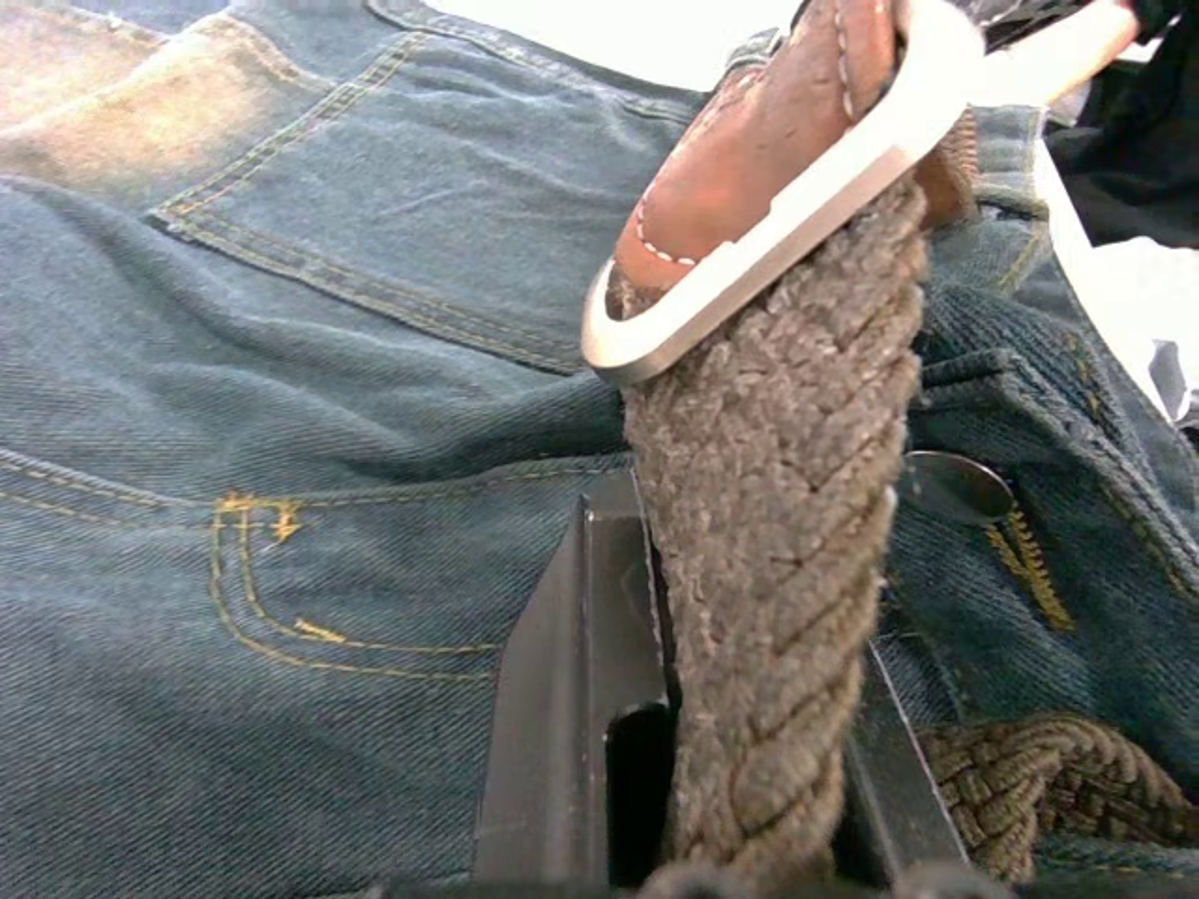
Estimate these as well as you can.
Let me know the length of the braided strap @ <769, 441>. Roughly 4.7 cm
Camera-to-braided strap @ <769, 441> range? Roughly 5.8 cm
